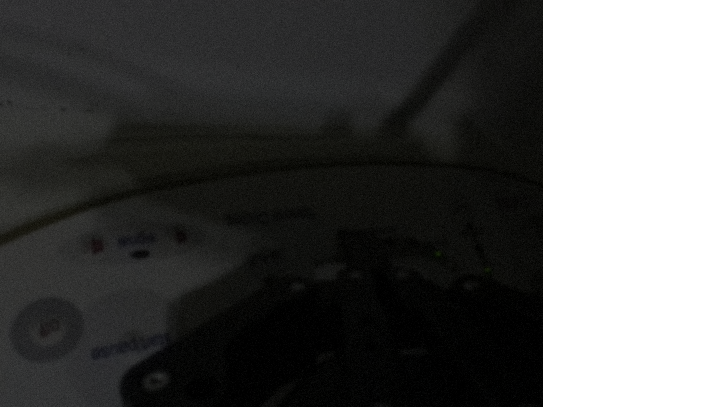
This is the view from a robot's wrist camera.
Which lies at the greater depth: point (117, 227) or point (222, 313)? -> point (117, 227)
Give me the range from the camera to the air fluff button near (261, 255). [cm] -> about 17 centimeters
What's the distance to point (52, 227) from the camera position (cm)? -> about 14 centimeters
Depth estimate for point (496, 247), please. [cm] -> about 23 centimeters
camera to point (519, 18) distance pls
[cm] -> about 22 centimeters
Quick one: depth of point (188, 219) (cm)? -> about 16 centimeters
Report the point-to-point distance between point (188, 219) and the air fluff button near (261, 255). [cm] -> about 3 centimeters
